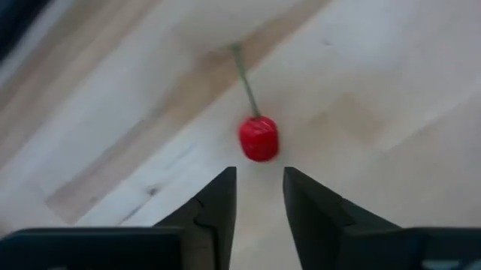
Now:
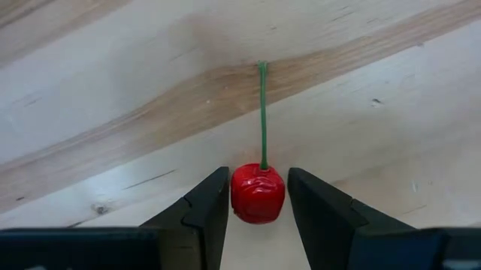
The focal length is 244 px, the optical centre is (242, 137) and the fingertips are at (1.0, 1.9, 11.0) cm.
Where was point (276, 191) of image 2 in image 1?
[270, 130]
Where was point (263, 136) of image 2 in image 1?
[250, 96]
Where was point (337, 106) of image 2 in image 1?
[299, 56]
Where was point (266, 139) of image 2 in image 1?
[254, 98]
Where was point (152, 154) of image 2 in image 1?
[177, 136]
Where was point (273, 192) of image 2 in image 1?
[268, 131]
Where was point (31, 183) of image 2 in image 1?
[99, 184]
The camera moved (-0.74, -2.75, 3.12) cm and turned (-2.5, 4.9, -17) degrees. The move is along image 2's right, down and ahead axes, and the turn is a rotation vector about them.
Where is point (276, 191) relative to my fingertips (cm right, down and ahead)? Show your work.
Match in image 1: (270, 130)
Lens distortion: small
Without the rotation = (270, 130) rotated by (2.5, -4.9, 17) degrees = (252, 125)
Shift in y = 125 - 191 = -66 px
Pixels from centre = 125 - 137 = -12 px
Depth = (focal length * move down - pixels from centre * move ahead) / shift = (244 * (-2.75) - (-12) * 3.12) / (-66) = (-671 - (-37.44)) / (-66) = -633.56 / (-66) = 9.6 cm
Right of the camera = (x - centre x) * depth / focal length = (276 - 242) * 9.6 / 244 = 1.3 cm
Down from the camera = (y - centre y) * depth / focal length = (191 - 137) * 9.6 / 244 = 2.1 cm
From the fingertips = (right, down, depth) - fingertips = (1.3, 2.1, 9.6) - (1.0, 1.9, 11.0) = (0.3, 0.2, -1.4) cm
Between the fingers? yes
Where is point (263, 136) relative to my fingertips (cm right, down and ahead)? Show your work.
Match in image 1: (250, 96)
Lens distortion: small
Without the rotation = (250, 96) rotated by (2.5, -4.9, 17) degrees = (243, 86)
Shift in y = 86 - 136 = -50 px
Pixels from centre = 86 - 137 = -51 px
Depth = (focal length * move down - pixels from centre * move ahead) / shift = (244 * (-2.75) - (-51) * 3.12) / (-50) = (-671 - (-159.12)) / (-50) = -511.88 / (-50) = 10.2 cm
Right of the camera = (x - centre x) * depth / focal length = (263 - 242) * 10.2 / 244 = 0.9 cm
Down from the camera = (y - centre y) * depth / focal length = (136 - 137) * 10.2 / 244 = 0.0 cm
From the fingertips = (right, down, depth) - fingertips = (0.9, 0.0, 10.2) - (1.0, 1.9, 11.0) = (-0.1, -1.9, -0.8) cm
Between the fingers? no
